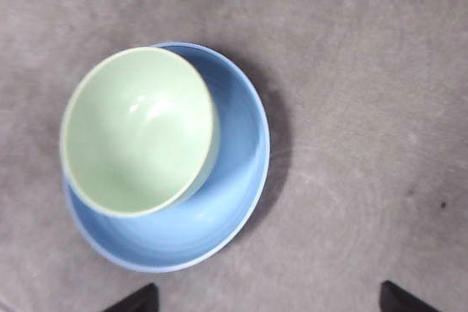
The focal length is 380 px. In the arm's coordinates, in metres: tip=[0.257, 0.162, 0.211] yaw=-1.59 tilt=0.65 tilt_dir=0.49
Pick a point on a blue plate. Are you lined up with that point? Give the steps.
Blue plate: pixel (176, 237)
Going straight down, the gripper lands at: (351, 285)
Error right in the image ≈ -0.148 m
Error up in the image ≈ 0.037 m
Image right, in the arm's axes = (cos(yaw), sin(yaw)) = (cos(-1.59), sin(-1.59)) = (-0.019, -1.000)
Image up, in the arm's axes = (-sin(yaw), cos(yaw)) = (1.000, -0.019)
Move = error right · image right + error up · image up = -0.148 · (-0.019, -1.000) + 0.037 · (1.000, -0.019) = (0.040, 0.147) m
New position = tip + move = (0.257, 0.162) + (0.040, 0.147) = (0.297, 0.309) m
Distance to move = √(0.040² + 0.147²) = 0.152 m
Lined up (within 0.02 m)? 0.152 ≥ 0.02, so no
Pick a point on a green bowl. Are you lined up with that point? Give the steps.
Green bowl: pixel (140, 125)
Going straight down, the gripper lands at: (351, 285)
Error right in the image ≈ -0.182 m
Error up in the image ≈ 0.139 m
Image right, in the arm's axes = (cos(yaw), sin(yaw)) = (cos(-1.59), sin(-1.59)) = (-0.019, -1.000)
Image up, in the arm's axes = (-sin(yaw), cos(yaw)) = (1.000, -0.019)
Move = error right · image right + error up · image up = -0.182 · (-0.019, -1.000) + 0.139 · (1.000, -0.019) = (0.142, 0.179) m
New position = tip + move = (0.257, 0.162) + (0.142, 0.179) = (0.399, 0.341) m
Distance to move = √(0.142² + 0.179²) = 0.228 m
Lined up (within 0.02 m)? 0.228 ≥ 0.02, so no
